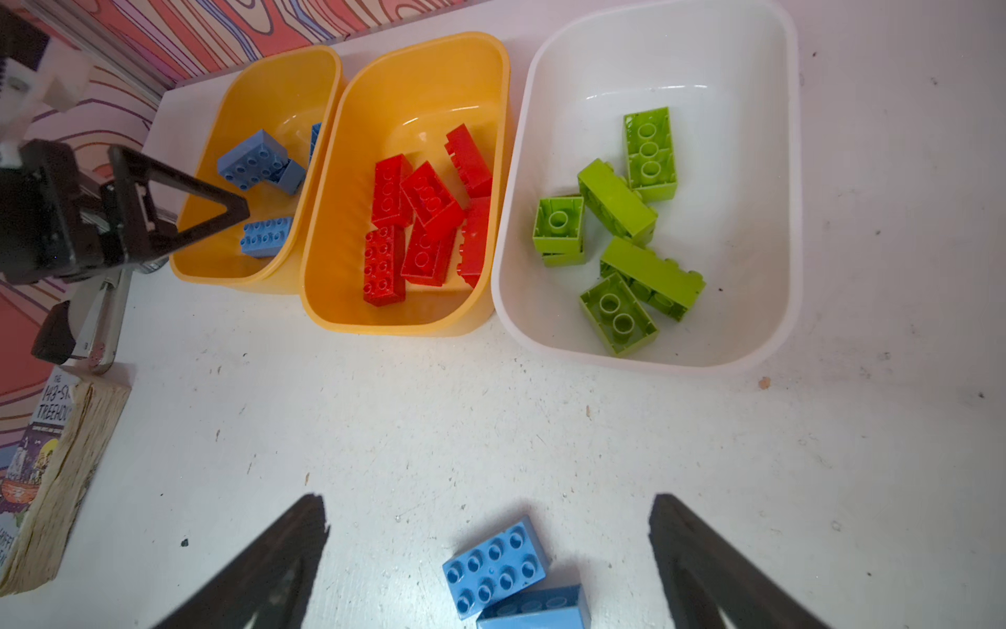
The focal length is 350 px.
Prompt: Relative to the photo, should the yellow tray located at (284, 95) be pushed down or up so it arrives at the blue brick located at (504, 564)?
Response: Down

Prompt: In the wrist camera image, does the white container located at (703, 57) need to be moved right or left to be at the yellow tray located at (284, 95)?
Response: Left

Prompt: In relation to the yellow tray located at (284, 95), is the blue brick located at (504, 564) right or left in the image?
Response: Right

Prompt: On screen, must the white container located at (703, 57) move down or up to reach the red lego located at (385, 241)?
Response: Down

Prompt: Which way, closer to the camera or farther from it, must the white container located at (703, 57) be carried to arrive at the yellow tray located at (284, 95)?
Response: Farther

